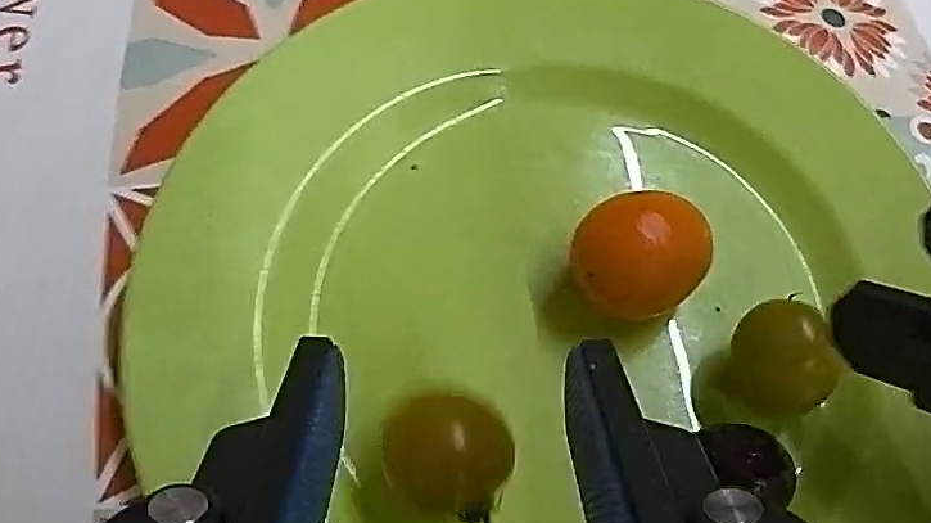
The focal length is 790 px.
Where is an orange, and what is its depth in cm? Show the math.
Position in the image: (638, 247)
Endpoints: (589, 303), (689, 203)
Size in the image = √((689 - 589)² + (303 - 203)²) = 141 px
Actual size ≈ 3.4 cm
Distance from the camera = focal length × actual size / size in the image = 790 × 3.4 / 141 = 19.0 cm
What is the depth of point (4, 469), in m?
0.166
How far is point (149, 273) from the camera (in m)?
0.177
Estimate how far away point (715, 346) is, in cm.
19.1
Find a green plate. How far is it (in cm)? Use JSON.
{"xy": [388, 188], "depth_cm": 21.0}
